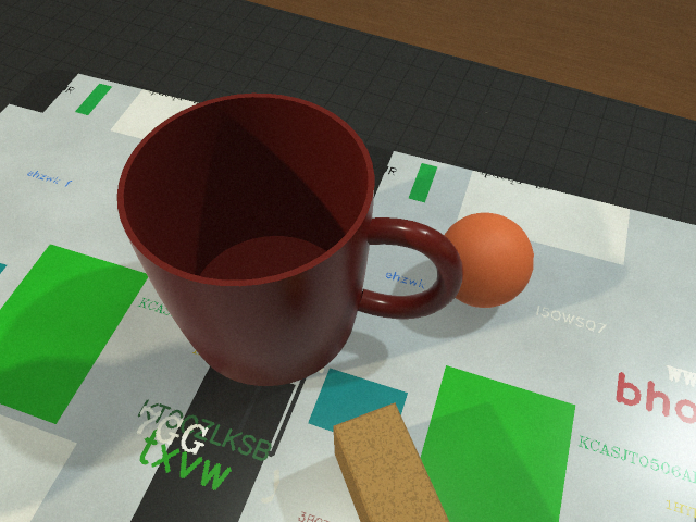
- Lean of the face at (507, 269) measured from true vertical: 42 deg
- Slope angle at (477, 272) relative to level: 52 deg
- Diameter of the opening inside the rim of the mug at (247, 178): 3.3 inches
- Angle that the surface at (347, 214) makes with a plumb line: 4 deg
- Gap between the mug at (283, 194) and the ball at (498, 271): 0.5 inches
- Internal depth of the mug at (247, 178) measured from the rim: 3.3 inches
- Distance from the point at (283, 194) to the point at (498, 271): 4.0 inches
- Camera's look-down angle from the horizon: 55 deg
